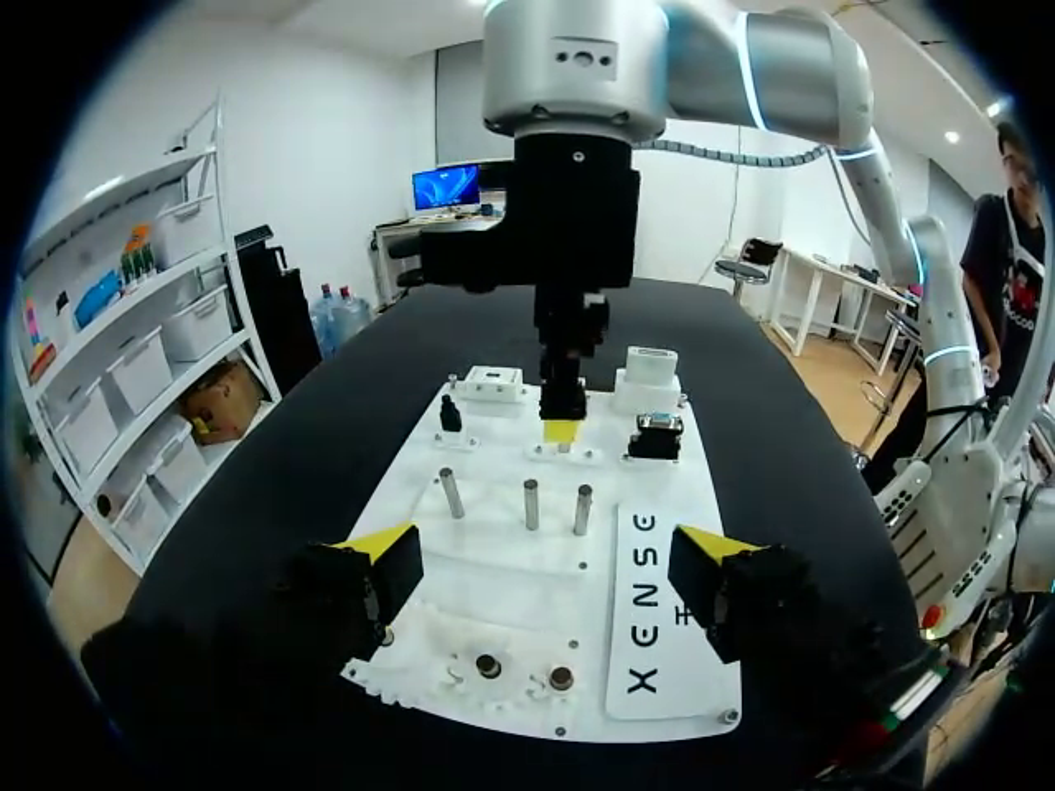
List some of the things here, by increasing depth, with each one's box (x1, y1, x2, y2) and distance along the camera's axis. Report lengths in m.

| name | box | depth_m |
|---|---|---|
| white assembly board | [345, 381, 740, 743] | 0.169 |
| metal peg | [574, 484, 592, 536] | 0.185 |
| metal peg | [438, 468, 465, 519] | 0.194 |
| black connector | [440, 396, 463, 433] | 0.267 |
| white plastic block | [626, 346, 678, 387] | 0.293 |
| white plastic block | [613, 369, 681, 415] | 0.308 |
| white plastic block | [457, 366, 523, 402] | 0.325 |
| computer monitor | [412, 165, 480, 213] | 2.473 |

